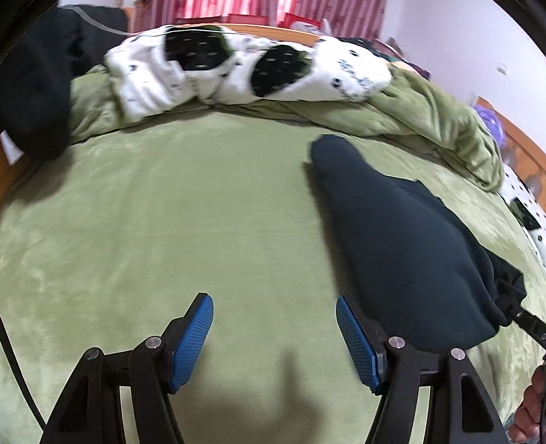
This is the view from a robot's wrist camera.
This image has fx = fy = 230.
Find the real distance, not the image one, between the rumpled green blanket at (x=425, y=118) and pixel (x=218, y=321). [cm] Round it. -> 67 centimetres
